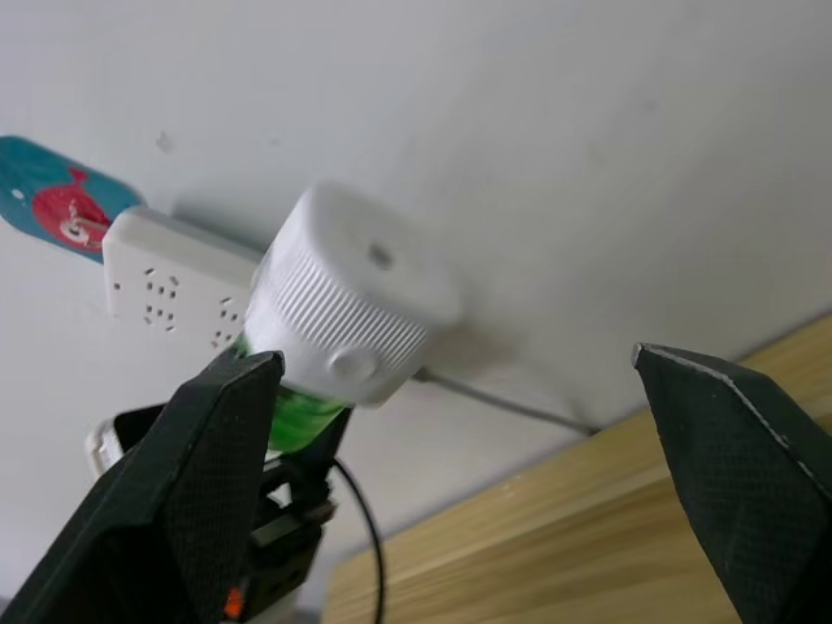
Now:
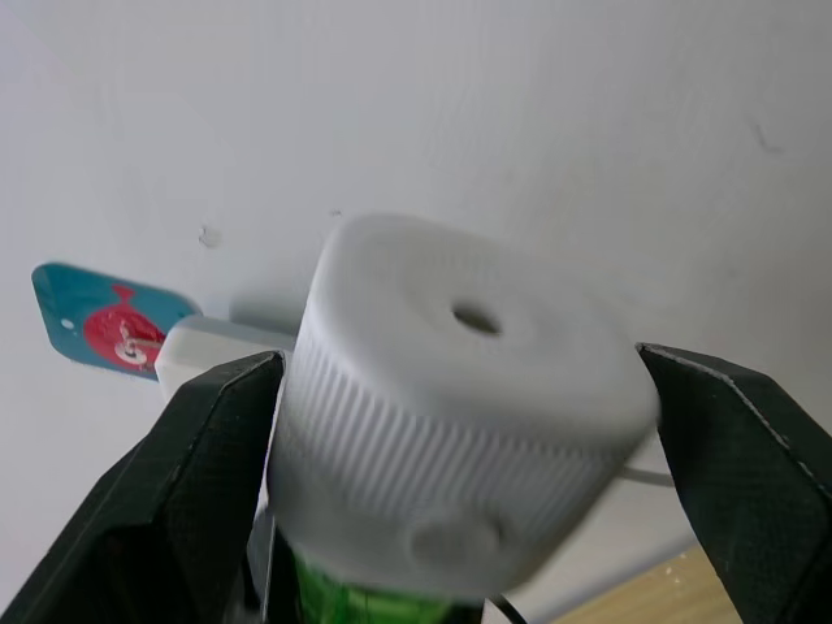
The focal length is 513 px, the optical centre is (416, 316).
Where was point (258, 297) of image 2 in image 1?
[199, 201]
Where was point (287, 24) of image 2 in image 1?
out of view
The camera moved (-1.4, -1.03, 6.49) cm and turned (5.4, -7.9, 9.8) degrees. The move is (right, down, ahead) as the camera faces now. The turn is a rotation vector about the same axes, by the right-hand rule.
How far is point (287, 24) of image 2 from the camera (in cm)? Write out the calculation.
Same point in image 1: out of view, so can't triangulate
Depth by eye ≈ 19.0 cm
